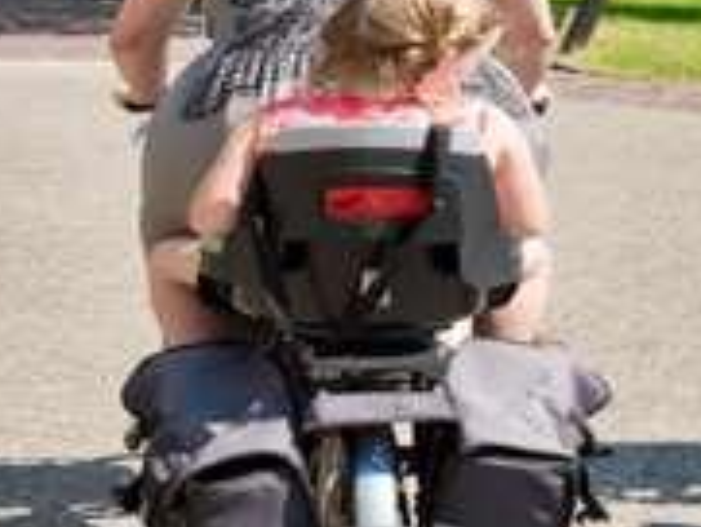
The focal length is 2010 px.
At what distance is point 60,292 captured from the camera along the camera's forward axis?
752 cm

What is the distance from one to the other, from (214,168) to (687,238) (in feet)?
19.4

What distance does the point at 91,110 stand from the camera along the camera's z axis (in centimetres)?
1355

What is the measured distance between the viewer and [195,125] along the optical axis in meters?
3.60

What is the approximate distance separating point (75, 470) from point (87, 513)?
362 millimetres

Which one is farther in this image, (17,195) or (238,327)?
(17,195)

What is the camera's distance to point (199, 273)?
3.53 meters

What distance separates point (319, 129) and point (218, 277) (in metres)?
0.37

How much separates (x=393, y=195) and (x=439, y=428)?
43 cm

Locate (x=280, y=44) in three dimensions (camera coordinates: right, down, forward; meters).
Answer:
(-0.12, -0.39, 3.58)

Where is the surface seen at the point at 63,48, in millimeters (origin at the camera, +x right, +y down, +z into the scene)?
(-2610, -1962, 18325)

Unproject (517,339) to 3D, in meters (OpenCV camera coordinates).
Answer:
(0.31, 0.14, 3.72)

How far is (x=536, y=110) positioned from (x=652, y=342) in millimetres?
3128

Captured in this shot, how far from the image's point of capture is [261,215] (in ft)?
10.6

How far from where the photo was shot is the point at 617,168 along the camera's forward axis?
11215mm

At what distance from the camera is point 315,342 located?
333 cm

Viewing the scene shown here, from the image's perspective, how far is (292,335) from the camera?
3355 millimetres

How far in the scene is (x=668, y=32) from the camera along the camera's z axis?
21.7 meters

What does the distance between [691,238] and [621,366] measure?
2.57 m
